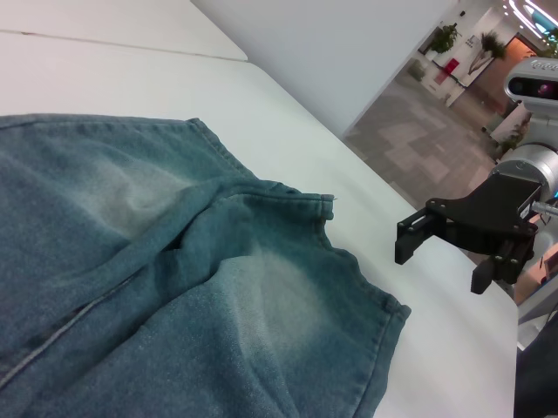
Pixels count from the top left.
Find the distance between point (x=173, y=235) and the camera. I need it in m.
~0.360 meters
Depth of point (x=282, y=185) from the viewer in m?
~0.511 meters
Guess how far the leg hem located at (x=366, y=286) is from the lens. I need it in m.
~0.519 meters
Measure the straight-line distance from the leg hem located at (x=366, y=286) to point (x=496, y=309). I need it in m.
~0.302 meters
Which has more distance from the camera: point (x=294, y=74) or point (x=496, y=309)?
Point (x=294, y=74)
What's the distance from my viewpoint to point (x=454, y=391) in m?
~0.492 meters
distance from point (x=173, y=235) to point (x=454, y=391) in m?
~0.308 meters
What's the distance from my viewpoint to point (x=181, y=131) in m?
~0.545 meters
